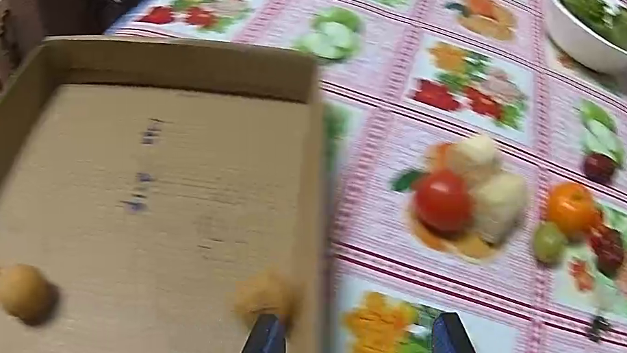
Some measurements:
If I'm looking through this camera, how far away is the tan fruit at (22,290)?
A. 147 mm
B. 318 mm
-> A. 147 mm
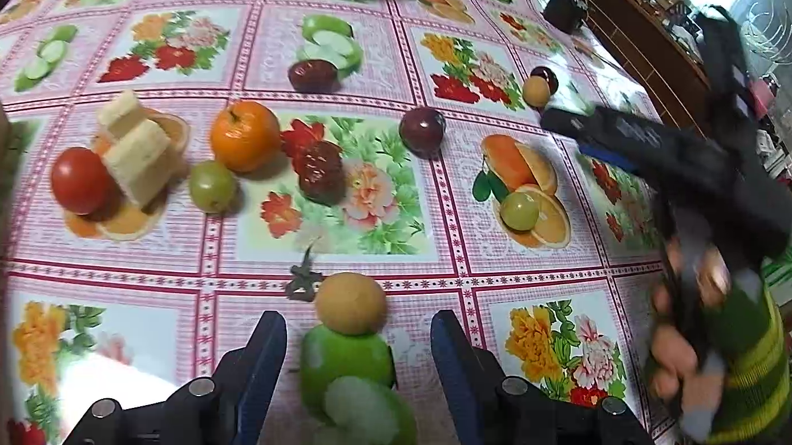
If I'm looking through this camera, how far away is the small tan round fruit at (351,302)?
A. 135 mm
B. 37 mm
C. 70 mm
-> A. 135 mm
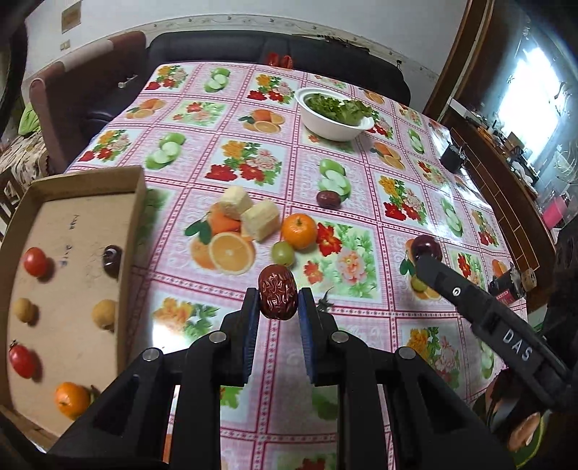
If I'm looking through this camera, how far away is the wrinkled red date?
A. 55 mm
B. 253 mm
C. 118 mm
-> C. 118 mm
